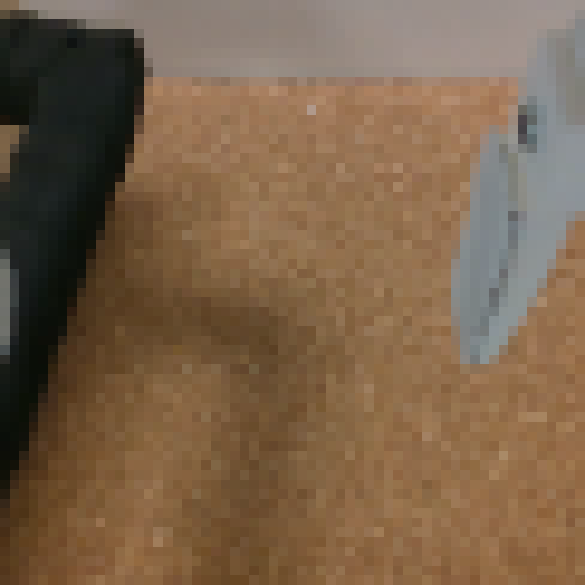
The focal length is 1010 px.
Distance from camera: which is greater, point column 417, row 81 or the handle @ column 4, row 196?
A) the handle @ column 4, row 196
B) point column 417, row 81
B) point column 417, row 81

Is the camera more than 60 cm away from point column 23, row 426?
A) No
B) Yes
A) No

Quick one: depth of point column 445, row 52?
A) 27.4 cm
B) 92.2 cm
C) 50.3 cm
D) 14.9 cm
C) 50.3 cm

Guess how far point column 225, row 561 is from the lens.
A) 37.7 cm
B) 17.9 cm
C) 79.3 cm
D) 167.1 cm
A) 37.7 cm

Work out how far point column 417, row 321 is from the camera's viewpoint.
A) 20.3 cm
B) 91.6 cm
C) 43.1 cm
C) 43.1 cm

